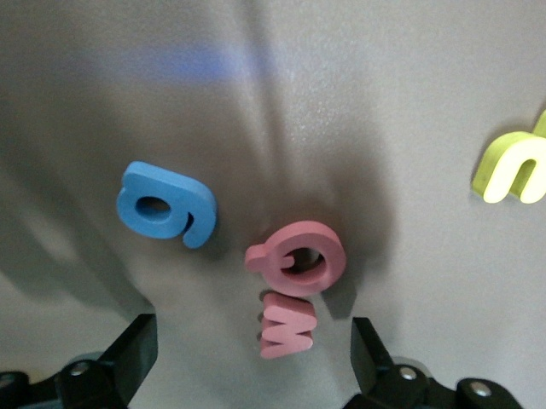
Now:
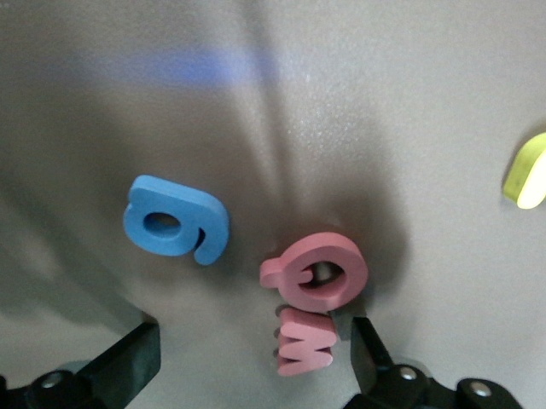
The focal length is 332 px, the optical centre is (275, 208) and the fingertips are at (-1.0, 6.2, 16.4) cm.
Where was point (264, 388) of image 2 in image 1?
[248, 371]
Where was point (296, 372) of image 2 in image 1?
[278, 355]
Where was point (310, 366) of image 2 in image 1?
[292, 349]
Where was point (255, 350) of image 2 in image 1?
[240, 333]
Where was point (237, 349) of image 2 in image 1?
[223, 332]
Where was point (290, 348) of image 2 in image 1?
[272, 331]
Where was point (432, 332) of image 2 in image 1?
[408, 319]
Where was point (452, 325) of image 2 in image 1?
[426, 313]
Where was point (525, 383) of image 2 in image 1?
[495, 371]
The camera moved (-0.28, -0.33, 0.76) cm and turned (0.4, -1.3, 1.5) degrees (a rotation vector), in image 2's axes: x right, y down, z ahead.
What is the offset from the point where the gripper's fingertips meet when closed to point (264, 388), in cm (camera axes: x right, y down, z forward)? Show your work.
In image 1: (248, 371)
Lens distortion: small
Corrected for the turn = (248, 371) rotated by (-0.4, 1.3, -1.5) degrees = (260, 374)
Shift in y = 374 - 388 = -14 px
Pixels from centre = 374 - 208 = 166 px
Depth = (focal length * move down - pixels from centre * move ahead) / shift = (332 * (-0.33) - 166 * 0.76) / (-14) = (-109.56 - 126.16) / (-14) = -235.72 / (-14) = 16.8 cm
Right of the camera = (x - centre x) * depth / focal length = (264 - 275) * 16.8 / 332 = -0.6 cm
Down from the camera = (y - centre y) * depth / focal length = (388 - 208) * 16.8 / 332 = 9.1 cm
Offset = (right, down, depth) - fingertips = (-0.6, 9.1, 16.8) - (-1.0, 6.2, 16.4) = (0.4, 2.9, 0.4) cm
Between the fingers? no
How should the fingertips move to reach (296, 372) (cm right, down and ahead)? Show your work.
In image 1: (278, 355)
Lens distortion: small, but the shift is too small to rely on once the turn is undone
Depth: about 14.7 cm
Right of the camera = (x - centre x) * depth / focal length = (296 - 275) * 14.7 / 332 = 0.9 cm
Down from the camera = (y - centre y) * depth / focal length = (372 - 208) * 14.7 / 332 = 7.3 cm
Offset = (right, down, depth) - fingertips = (0.9, 7.3, 14.7) - (-1.0, 6.2, 16.4) = (1.9, 1.1, -1.7) cm
Between the fingers? maybe
